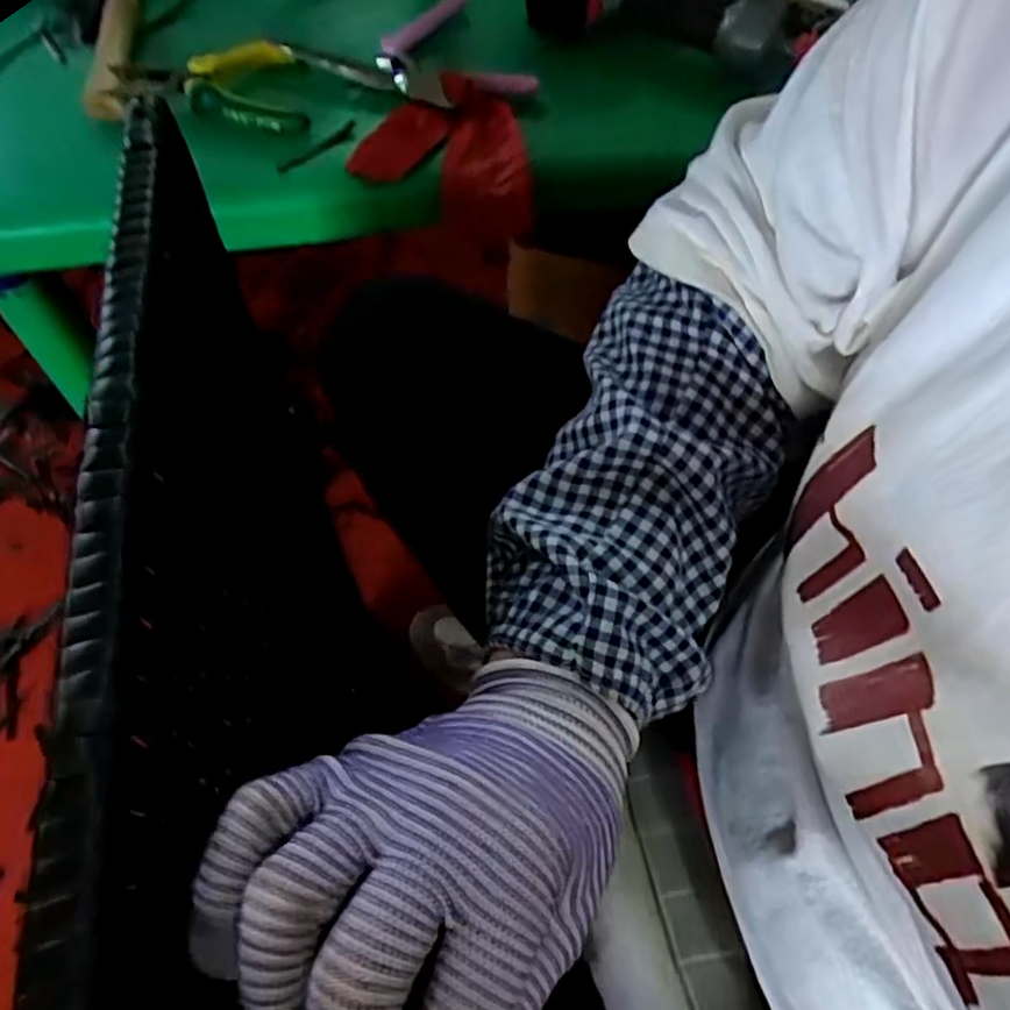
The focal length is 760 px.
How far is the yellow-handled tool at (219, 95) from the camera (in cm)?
56.4
